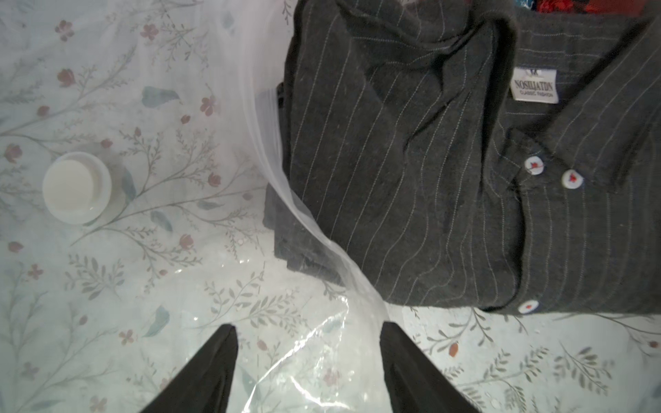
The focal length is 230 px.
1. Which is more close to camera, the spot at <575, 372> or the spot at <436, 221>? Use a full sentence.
Comparing the spot at <575, 372> and the spot at <436, 221>, the smaller distance from the camera belongs to the spot at <436, 221>.
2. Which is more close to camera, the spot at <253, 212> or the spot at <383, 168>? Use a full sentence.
Comparing the spot at <253, 212> and the spot at <383, 168>, the smaller distance from the camera belongs to the spot at <383, 168>.
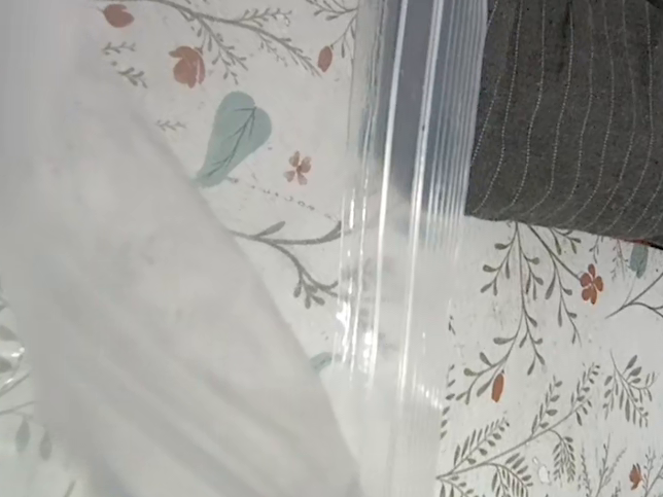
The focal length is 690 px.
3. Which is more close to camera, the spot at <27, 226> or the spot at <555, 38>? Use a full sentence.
Comparing the spot at <27, 226> and the spot at <555, 38>, the smaller distance from the camera belongs to the spot at <27, 226>.
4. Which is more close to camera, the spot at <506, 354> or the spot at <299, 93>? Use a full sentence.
Comparing the spot at <506, 354> and the spot at <299, 93>, the smaller distance from the camera belongs to the spot at <299, 93>.
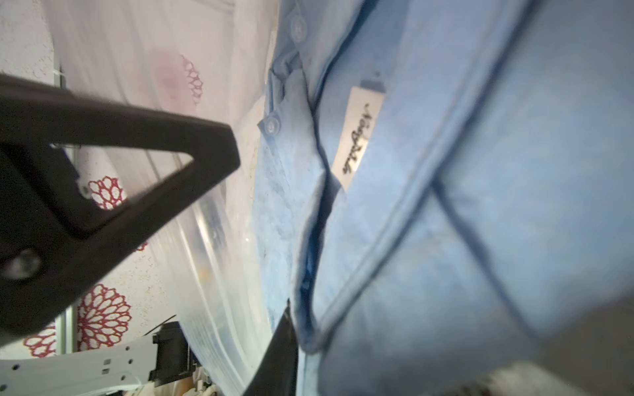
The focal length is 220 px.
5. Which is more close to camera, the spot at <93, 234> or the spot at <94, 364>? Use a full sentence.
Comparing the spot at <93, 234> and the spot at <94, 364>, the smaller distance from the camera belongs to the spot at <93, 234>.
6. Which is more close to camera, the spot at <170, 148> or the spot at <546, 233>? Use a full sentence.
Comparing the spot at <170, 148> and the spot at <546, 233>, the smaller distance from the camera belongs to the spot at <546, 233>.
